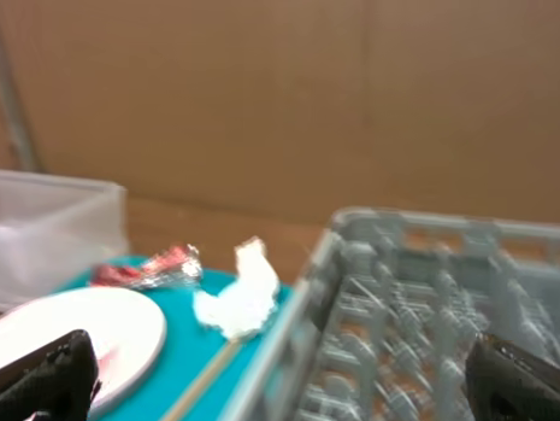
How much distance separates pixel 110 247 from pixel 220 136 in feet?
0.876

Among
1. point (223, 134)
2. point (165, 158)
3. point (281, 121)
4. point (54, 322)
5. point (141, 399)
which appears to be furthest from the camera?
point (165, 158)

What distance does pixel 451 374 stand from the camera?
0.998 feet

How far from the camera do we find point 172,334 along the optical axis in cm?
40.6

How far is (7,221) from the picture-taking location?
68.0cm

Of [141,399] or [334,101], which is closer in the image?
[141,399]

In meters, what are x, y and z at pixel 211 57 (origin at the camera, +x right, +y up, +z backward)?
(-0.113, 0.253, -0.644)

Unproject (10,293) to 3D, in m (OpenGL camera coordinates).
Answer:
(-0.311, -0.096, -0.447)

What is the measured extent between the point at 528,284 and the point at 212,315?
1.069 ft

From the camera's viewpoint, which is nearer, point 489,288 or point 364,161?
point 489,288

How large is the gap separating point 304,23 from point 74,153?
622 mm

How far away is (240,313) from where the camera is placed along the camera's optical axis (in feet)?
1.324

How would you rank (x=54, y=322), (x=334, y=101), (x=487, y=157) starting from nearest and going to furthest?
(x=54, y=322) → (x=487, y=157) → (x=334, y=101)

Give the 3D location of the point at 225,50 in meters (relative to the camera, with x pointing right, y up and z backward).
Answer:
(-0.087, 0.259, -0.628)

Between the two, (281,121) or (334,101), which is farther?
(281,121)

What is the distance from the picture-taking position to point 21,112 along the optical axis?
0.937 meters

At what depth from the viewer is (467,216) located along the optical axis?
56.3cm

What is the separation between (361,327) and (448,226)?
0.141 metres

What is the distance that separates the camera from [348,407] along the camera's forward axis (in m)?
0.298

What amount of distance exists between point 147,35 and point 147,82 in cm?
8.1

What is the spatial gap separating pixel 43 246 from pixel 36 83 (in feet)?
1.969

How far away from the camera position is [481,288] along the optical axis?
42.5cm

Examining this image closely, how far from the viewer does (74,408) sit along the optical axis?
0.087 metres
